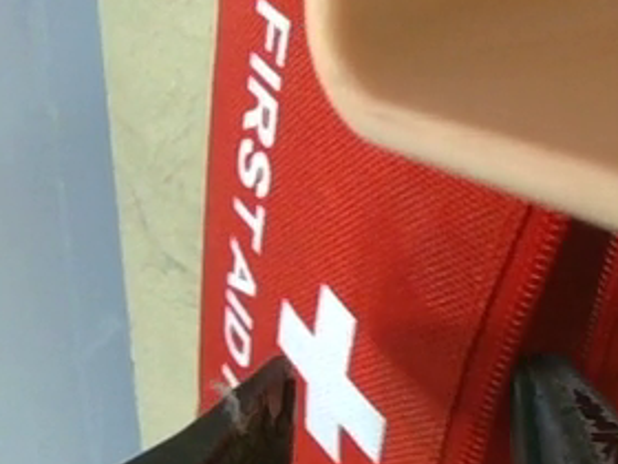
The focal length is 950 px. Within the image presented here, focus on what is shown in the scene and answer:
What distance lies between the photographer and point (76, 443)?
370 mm

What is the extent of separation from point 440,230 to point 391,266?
0.041ft

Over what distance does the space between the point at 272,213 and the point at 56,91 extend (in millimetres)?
176

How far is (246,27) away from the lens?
0.165 meters

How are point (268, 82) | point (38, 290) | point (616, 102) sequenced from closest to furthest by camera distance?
point (616, 102)
point (268, 82)
point (38, 290)

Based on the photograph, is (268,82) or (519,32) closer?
(519,32)

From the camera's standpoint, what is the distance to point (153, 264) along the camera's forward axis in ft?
0.972

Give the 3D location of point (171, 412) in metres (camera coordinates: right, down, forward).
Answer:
(-0.042, 0.057, 0.315)

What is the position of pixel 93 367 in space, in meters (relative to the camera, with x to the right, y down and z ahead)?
(-0.076, 0.049, 0.362)

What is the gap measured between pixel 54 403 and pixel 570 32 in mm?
329

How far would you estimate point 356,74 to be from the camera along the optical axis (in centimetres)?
4.8

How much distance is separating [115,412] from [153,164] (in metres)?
0.130

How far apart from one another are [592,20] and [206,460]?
0.214 ft

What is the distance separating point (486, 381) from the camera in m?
0.128

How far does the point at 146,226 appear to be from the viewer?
0.955 feet

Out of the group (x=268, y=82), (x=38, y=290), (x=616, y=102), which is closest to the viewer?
(x=616, y=102)

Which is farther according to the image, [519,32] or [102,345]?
[102,345]

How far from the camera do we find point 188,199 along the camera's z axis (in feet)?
0.867

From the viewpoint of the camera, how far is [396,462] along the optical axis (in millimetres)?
150

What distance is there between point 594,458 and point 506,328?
2.8cm

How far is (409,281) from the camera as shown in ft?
0.452

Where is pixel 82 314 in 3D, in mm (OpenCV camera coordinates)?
(-78, 29, 354)
